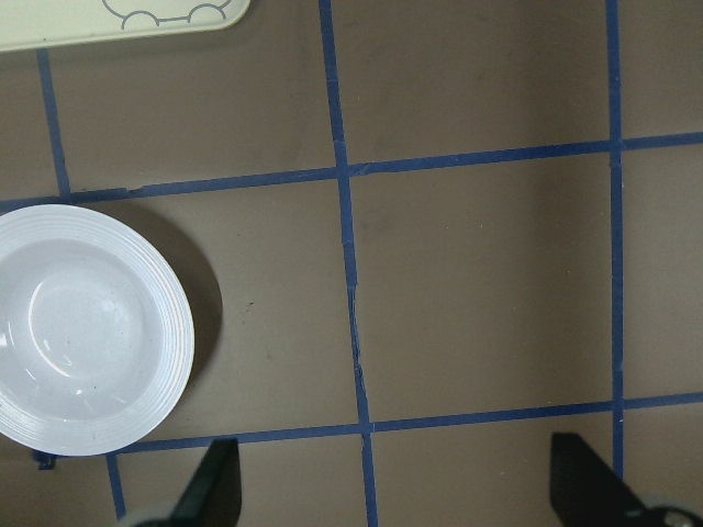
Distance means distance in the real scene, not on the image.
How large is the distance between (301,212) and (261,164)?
2.13 inches

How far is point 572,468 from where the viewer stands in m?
0.13

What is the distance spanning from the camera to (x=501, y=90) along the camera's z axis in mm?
435

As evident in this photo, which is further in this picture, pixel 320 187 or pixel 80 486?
pixel 80 486

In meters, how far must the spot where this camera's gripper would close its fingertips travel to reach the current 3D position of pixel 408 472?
0.36

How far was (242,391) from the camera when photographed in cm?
47.8

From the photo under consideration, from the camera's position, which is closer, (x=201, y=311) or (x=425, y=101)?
(x=425, y=101)

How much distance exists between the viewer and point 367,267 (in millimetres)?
459

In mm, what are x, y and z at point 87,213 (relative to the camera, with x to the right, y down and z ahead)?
(-223, -38, 418)

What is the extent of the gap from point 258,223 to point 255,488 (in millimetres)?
258

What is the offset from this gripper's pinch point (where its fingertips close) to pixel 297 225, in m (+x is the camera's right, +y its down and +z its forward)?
(-0.065, -0.091, 0.293)

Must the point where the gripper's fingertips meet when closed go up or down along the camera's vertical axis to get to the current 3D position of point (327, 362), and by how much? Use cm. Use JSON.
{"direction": "down", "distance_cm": 3.6}

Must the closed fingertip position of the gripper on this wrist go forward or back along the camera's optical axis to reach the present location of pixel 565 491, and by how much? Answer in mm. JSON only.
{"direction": "back", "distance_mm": 23}

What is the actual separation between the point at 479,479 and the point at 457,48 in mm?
398

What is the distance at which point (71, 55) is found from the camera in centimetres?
42.9

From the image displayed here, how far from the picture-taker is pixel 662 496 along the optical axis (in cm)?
49.4

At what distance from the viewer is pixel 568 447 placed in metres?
0.14

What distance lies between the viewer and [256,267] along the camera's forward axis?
0.46m

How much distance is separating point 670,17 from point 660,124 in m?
0.09

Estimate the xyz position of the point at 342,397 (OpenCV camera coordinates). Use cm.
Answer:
(-1.5, 13.0, 47.8)

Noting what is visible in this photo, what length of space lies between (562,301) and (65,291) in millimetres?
450

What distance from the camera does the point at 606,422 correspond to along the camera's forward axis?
482 mm

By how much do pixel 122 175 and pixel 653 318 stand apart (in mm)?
496

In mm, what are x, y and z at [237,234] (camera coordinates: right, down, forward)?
(-108, -23, 454)

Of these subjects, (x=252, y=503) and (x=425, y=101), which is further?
(x=252, y=503)
